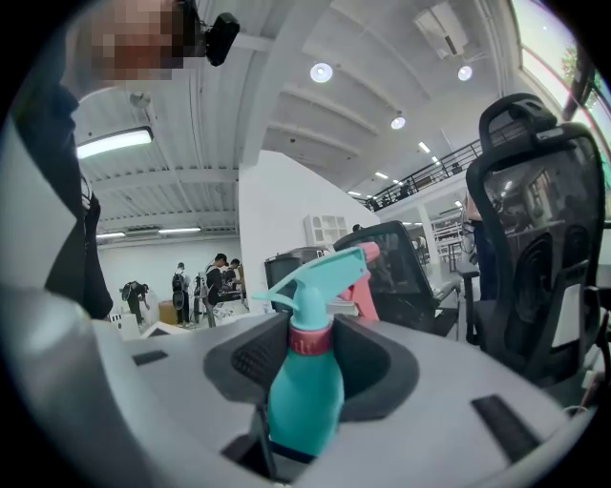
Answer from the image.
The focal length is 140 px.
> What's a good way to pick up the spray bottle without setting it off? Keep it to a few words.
Grip the body, avoiding the trigger.
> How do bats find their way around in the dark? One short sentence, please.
Many bats use echolocation, listening for the echoes of their own calls.
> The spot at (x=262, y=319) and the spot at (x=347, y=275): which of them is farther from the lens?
The spot at (x=347, y=275).
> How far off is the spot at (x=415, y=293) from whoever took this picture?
20.6 inches.
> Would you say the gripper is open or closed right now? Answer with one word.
Closed
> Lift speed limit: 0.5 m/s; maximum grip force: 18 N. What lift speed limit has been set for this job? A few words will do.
0.5 m/s
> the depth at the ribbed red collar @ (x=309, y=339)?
3.7 inches.
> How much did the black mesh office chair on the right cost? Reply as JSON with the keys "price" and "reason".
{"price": null, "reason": "The photo doesn't show what the chair cost."}
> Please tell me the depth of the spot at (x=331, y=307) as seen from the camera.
46.8 inches.
